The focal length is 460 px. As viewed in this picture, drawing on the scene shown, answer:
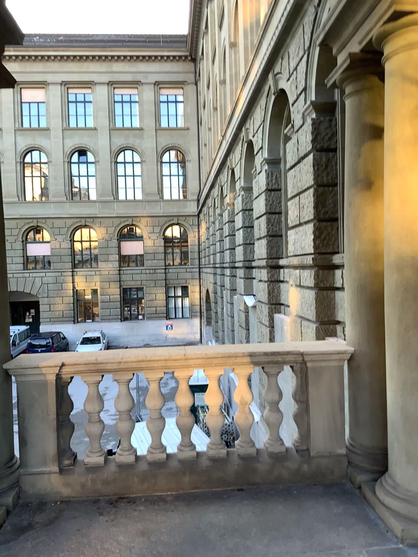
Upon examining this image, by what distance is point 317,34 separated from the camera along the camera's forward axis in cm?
372

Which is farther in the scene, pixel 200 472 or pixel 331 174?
pixel 331 174

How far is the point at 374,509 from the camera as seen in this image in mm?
2926

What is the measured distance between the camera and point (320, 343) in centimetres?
346

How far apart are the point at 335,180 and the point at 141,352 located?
6.48 ft

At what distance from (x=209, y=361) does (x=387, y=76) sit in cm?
223

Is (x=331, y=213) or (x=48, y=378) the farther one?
(x=331, y=213)

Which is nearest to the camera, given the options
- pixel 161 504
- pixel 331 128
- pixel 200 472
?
pixel 161 504

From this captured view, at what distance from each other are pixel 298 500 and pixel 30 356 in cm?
216

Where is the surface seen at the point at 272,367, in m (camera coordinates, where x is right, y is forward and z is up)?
(0.48, 3.46, -0.71)

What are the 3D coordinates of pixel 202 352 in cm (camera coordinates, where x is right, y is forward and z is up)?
(-4, 337, -58)

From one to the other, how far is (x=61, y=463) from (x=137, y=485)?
583mm

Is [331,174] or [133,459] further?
[331,174]

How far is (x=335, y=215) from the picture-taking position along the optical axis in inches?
142

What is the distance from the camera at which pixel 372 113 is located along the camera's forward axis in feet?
11.2

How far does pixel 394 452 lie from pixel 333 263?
1428 mm

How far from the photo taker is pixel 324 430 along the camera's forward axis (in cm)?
345

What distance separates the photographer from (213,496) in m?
3.26

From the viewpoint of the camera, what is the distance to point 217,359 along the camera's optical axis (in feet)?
11.1

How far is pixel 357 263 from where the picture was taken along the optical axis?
3568 millimetres

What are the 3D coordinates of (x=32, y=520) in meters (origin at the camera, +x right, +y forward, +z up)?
(-1.13, 2.99, -1.60)

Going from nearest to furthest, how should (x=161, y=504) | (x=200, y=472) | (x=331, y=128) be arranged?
1. (x=161, y=504)
2. (x=200, y=472)
3. (x=331, y=128)

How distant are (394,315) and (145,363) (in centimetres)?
172
